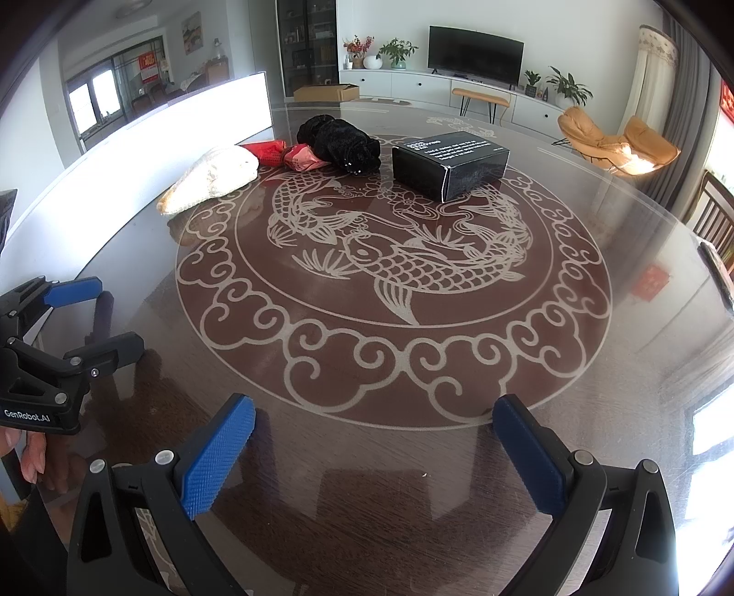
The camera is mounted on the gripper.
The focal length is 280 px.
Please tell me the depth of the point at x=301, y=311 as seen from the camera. 145 mm
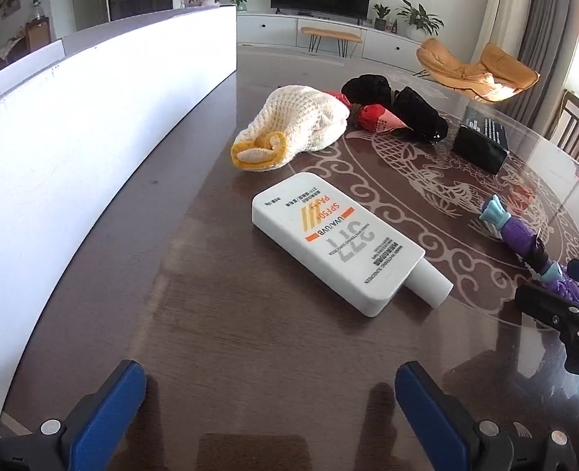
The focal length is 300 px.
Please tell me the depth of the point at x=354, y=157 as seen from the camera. 232 mm
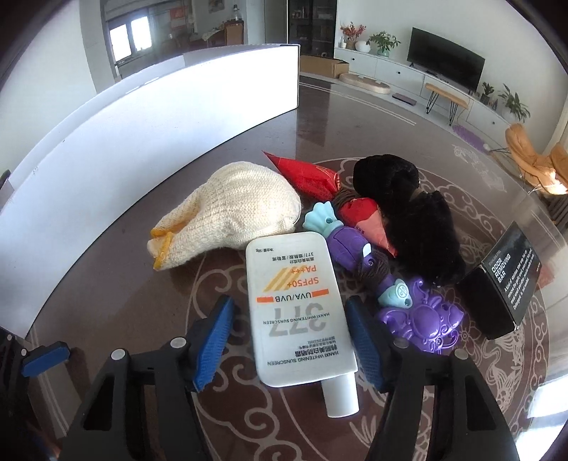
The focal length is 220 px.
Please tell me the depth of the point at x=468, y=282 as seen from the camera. 110 mm
